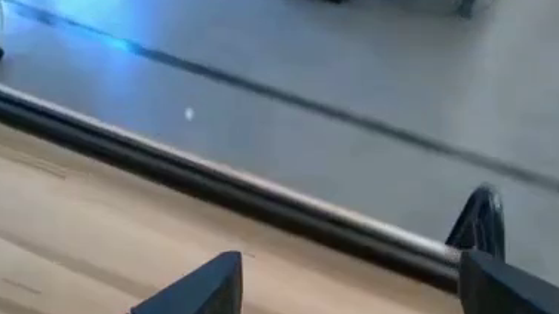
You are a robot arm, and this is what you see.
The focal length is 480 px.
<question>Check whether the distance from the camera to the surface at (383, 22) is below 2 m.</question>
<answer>no</answer>
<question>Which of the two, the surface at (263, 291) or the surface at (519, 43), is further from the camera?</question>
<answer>the surface at (519, 43)</answer>
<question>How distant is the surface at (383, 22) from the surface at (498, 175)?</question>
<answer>1.22 m</answer>
